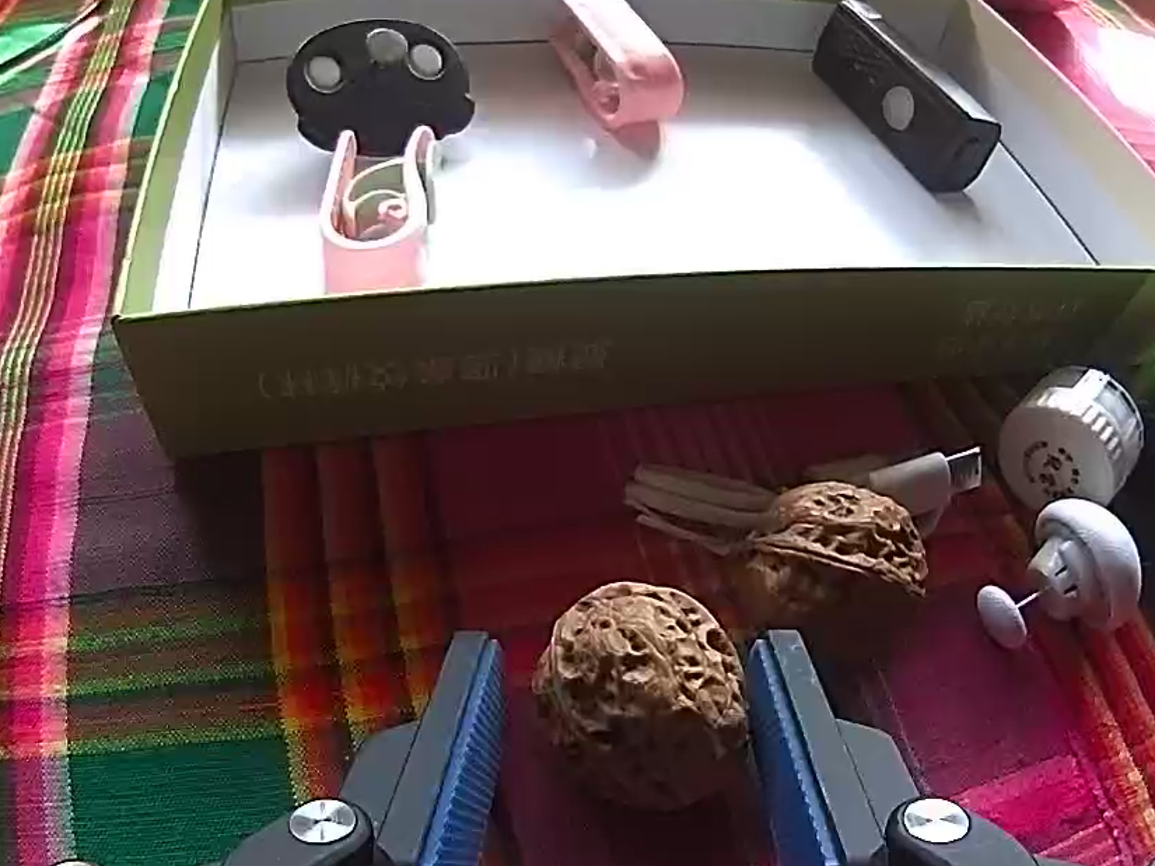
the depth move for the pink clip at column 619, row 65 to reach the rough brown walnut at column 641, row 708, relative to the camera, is closer
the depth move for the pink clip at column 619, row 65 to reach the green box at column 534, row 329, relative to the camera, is closer
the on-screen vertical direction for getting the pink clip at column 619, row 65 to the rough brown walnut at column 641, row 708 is down
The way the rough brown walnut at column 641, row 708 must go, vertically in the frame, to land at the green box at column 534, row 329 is up.
